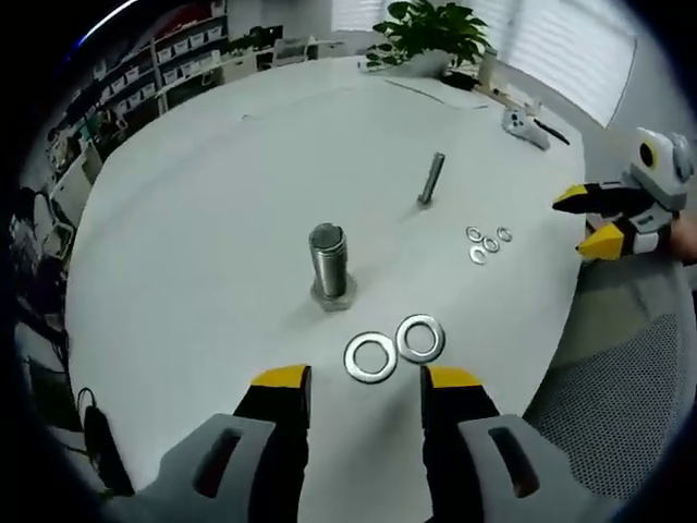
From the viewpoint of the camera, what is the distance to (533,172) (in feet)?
0.98

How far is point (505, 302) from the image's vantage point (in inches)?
6.75

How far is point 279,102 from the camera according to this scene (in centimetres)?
37.8

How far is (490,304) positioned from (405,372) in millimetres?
92

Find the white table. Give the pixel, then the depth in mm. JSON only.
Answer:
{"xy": [217, 219], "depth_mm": 203}

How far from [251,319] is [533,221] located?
32.3 centimetres

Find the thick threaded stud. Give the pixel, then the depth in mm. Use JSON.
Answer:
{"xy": [327, 258], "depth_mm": 115}

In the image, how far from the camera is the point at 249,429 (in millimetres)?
52

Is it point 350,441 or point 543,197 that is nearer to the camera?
point 350,441

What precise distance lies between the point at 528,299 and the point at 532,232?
0.10 meters

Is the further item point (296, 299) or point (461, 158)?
point (461, 158)

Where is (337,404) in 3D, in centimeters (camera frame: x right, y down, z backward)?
(-1.6, 9.1, -12.9)

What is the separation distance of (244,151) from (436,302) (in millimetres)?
311

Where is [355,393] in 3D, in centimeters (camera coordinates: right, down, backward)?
(-0.4, 8.5, -13.4)

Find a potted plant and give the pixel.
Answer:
(431,33)

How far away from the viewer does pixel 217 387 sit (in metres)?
0.13

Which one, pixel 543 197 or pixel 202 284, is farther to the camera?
pixel 543 197

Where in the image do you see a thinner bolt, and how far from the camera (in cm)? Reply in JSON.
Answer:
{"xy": [431, 179], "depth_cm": 19.4}

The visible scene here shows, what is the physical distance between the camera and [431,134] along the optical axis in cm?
31.6

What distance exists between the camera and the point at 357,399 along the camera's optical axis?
0.13 metres

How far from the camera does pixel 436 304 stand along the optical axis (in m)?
0.17
